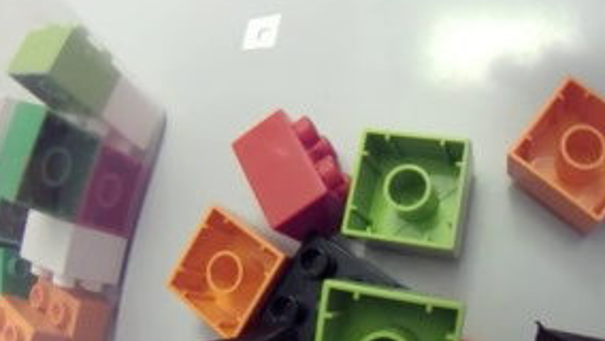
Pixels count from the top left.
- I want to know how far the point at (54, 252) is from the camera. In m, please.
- 0.151 metres.
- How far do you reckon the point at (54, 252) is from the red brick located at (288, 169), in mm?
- 89 millimetres.
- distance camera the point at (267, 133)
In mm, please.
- 142 millimetres.
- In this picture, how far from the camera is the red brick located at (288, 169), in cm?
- 13.6 centimetres.
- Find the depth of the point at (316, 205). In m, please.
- 0.133 metres.
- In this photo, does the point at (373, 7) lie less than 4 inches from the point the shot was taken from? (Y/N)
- N.
